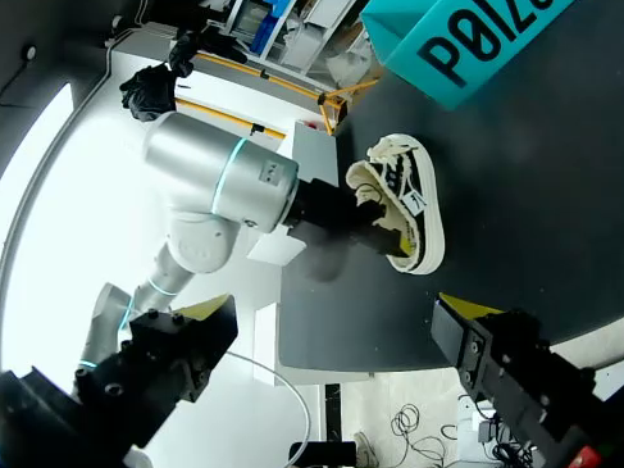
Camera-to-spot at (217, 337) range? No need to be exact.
98 mm
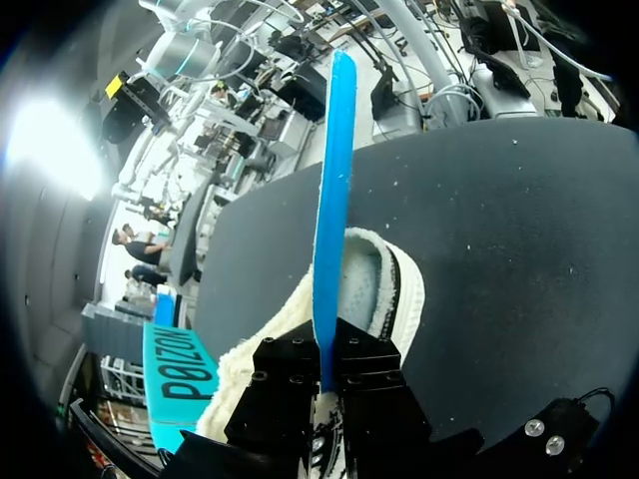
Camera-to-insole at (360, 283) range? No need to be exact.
140 mm
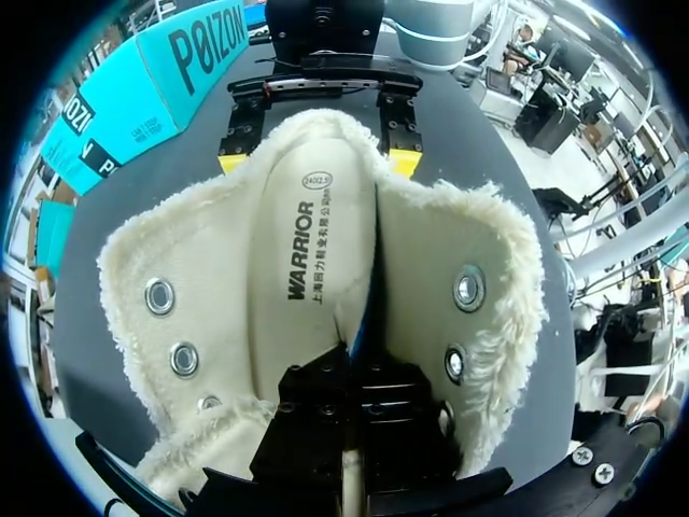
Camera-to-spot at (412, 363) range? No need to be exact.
84 mm
